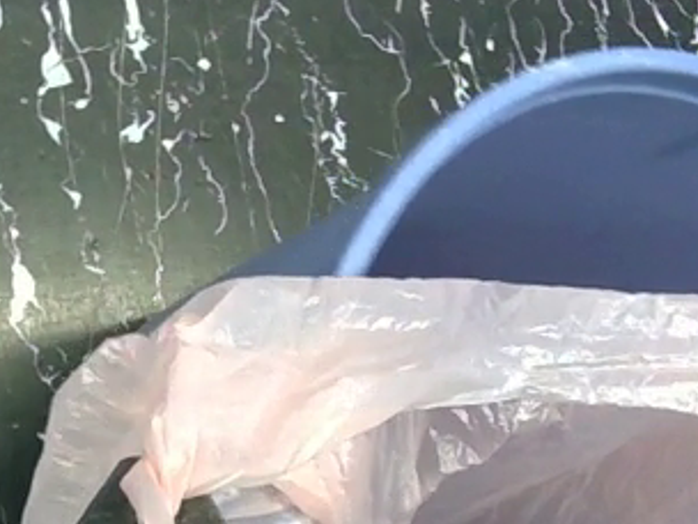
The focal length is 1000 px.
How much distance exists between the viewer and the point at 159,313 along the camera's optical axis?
0.47m

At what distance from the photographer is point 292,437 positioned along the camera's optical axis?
14.5 cm

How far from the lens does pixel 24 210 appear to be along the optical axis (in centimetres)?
45.1

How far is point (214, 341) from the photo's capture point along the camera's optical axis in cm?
14.7

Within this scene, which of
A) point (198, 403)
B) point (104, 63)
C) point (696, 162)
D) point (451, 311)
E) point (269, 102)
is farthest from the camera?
point (269, 102)

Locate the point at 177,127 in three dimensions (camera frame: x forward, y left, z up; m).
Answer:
(0.503, 0.087, 0.067)

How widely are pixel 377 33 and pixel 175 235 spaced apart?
17.6 cm

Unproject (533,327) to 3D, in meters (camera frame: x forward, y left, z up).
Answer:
(0.175, -0.030, -0.011)

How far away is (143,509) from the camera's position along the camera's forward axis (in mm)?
115

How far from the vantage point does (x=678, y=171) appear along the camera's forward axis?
0.32 meters

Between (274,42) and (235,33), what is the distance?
0.076ft

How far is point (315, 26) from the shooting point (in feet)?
1.83

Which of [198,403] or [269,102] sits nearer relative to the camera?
[198,403]

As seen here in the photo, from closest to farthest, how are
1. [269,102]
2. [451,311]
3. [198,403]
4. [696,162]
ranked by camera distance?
[198,403] → [451,311] → [696,162] → [269,102]

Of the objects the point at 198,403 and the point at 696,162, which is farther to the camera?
the point at 696,162

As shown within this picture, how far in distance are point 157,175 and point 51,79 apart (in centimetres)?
6.9

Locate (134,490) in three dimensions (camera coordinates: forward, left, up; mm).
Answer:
(122, 27, -29)

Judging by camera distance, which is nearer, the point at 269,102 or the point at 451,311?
the point at 451,311

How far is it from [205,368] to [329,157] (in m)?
0.41

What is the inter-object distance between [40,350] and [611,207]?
10.07 inches

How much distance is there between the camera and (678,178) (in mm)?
320

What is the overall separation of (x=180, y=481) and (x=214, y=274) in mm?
371

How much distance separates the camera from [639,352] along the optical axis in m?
0.18
